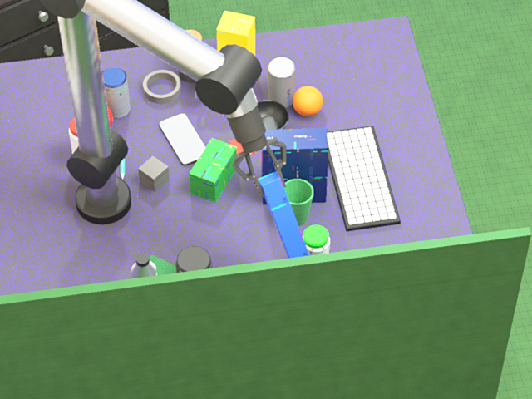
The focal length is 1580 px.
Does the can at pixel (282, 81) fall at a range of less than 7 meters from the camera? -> Yes.
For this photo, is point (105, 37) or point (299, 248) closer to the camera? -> Point (299, 248) is closer to the camera.
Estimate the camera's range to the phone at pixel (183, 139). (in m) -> 3.86 meters.
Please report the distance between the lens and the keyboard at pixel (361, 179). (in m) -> 3.78 meters from the camera.
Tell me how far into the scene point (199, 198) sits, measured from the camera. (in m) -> It's roughly 3.76 meters from the lens.
